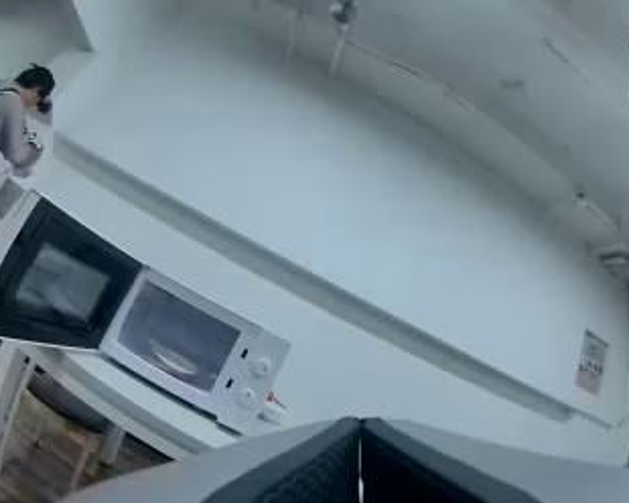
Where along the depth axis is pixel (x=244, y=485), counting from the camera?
The depth is 6.3 centimetres.
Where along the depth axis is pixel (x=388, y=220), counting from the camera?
The depth is 213.6 centimetres.
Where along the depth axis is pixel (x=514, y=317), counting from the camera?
The depth is 211.0 centimetres.
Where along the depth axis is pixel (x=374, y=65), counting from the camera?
The depth is 226.9 centimetres.
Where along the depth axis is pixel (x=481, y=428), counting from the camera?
The depth is 188.7 centimetres.
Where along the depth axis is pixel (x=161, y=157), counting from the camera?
The depth is 199.8 centimetres.
